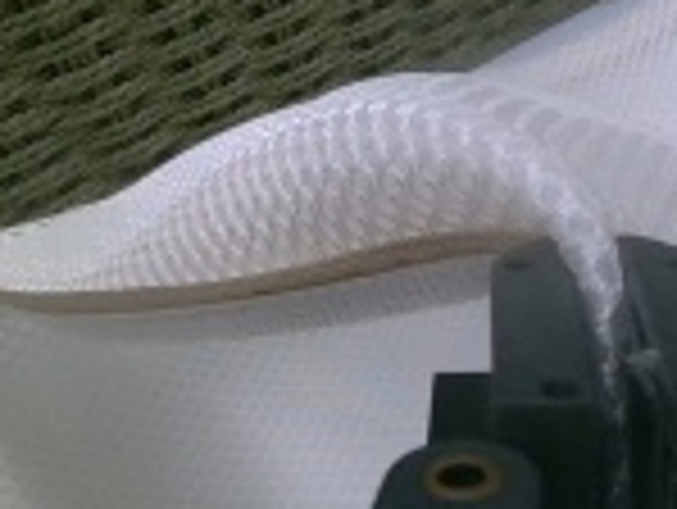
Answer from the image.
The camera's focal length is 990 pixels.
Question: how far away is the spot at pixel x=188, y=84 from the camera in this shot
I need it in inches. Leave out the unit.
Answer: 12.1

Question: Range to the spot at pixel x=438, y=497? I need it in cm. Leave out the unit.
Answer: 7.0

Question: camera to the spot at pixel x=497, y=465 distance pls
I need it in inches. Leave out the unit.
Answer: 2.9

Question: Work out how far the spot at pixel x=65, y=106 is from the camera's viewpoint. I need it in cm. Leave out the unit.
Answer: 29.6

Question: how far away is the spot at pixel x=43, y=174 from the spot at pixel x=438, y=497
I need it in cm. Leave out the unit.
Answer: 25.2

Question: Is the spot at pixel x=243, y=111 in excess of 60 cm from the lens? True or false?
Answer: false

